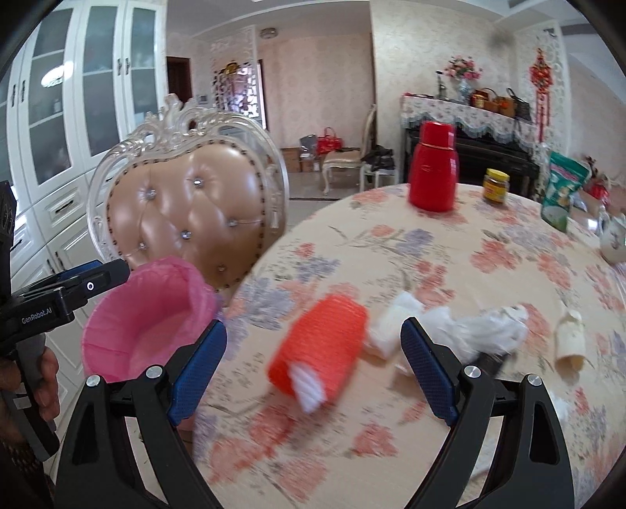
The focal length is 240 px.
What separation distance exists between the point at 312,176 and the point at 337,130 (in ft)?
3.025

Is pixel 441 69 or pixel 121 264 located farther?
pixel 441 69

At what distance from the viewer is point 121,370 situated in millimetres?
284

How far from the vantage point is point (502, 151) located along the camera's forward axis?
1.725 meters

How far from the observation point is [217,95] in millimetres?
2676

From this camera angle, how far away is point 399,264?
0.404 metres

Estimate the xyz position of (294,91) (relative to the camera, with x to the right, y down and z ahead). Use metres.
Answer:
(-0.334, -2.809, 3.330)

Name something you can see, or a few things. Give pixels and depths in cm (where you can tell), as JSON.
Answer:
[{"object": "white foam wrap", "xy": [395, 325]}, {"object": "red cap", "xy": [437, 135], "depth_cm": 49.6}, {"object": "green pouch", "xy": [563, 188]}, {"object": "yellow-lidded jar", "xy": [496, 186], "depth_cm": 58.8}, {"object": "small cream paper tube", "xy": [569, 341]}, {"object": "floral cloth", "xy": [411, 251], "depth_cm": 43.4}]

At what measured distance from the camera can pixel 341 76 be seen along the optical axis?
304.3 centimetres

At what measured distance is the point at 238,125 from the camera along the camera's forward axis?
1.636 feet

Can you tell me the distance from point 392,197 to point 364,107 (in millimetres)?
3466

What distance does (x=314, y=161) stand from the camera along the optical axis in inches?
146.83

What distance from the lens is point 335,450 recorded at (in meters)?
0.172

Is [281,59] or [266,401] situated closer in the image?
[266,401]

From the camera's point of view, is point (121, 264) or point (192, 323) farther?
point (192, 323)

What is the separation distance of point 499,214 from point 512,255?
24.2 cm

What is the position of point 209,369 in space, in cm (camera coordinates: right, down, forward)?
(-4.6, 4.8, 9.0)

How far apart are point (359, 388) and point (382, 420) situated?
1.76 inches
